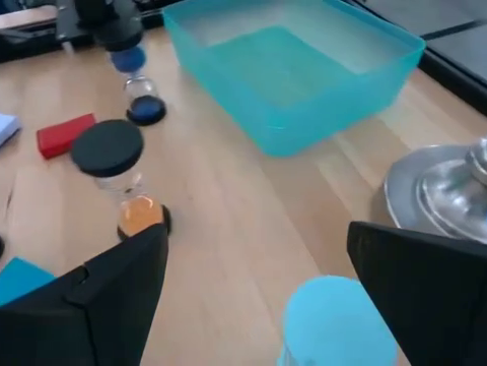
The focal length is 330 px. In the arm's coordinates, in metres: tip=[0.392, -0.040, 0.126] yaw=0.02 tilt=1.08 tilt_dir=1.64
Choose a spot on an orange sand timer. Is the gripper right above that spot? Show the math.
Orange sand timer: pixel (127, 178)
Spot straight below the gripper: (267, 353)
Gap right in the picture ≈ -0.085 m
Gap up in the picture ≈ 0.088 m
Picture right, in the arm's axes = (cos(yaw), sin(yaw)) = (cos(0.02), sin(0.02)) = (1.000, 0.020)
Picture up, in the arm's axes = (-sin(yaw), cos(yaw)) = (-0.020, 1.000)
Move = gap right * picture right + gap up * picture up = -0.085 * (1.000, 0.020) + 0.088 * (-0.020, 1.000) = (-0.087, 0.086) m
Goal = tip + move = (0.392, -0.040) + (-0.087, 0.086) = (0.305, 0.046) m
Distance to move = sqrt((-0.087)^2 + 0.086^2) = 0.122 m
Lined up (within 0.02 m)? 0.122 >= 0.02, so no
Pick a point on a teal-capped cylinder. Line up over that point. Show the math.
Teal-capped cylinder: pixel (334, 317)
Spot straight below the gripper: (267, 353)
Gap right in the picture ≈ 0.027 m
Gap up in the picture ≈ -0.012 m, after correcting for the viewing angle (in raw pixels, the point is above the landing spot)
Picture right, in the arm's axes = (cos(yaw), sin(yaw)) = (cos(0.02), sin(0.02)) = (1.000, 0.020)
Picture up, in the arm's axes = (-sin(yaw), cos(yaw)) = (-0.020, 1.000)
Move = gap right * picture right + gap up * picture up = 0.027 * (1.000, 0.020) + (-0.012) * (-0.020, 1.000) = (0.027, -0.011) m
Goal = tip + move = (0.392, -0.040) + (0.027, -0.011) = (0.419, -0.051) m
Distance to move = sqrt(0.027^2 + (-0.011)^2) = 0.029 m
Lined up to begin with (within 0.02 m)? 0.029 >= 0.02, so no
